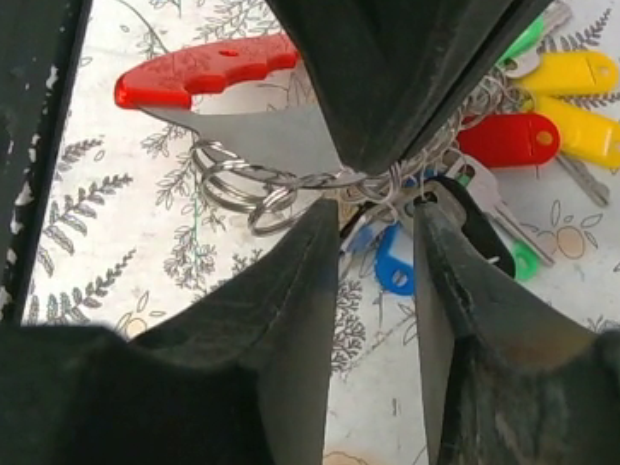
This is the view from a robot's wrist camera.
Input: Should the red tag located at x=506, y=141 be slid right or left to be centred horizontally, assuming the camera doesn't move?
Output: left
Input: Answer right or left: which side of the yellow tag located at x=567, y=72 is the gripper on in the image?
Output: left
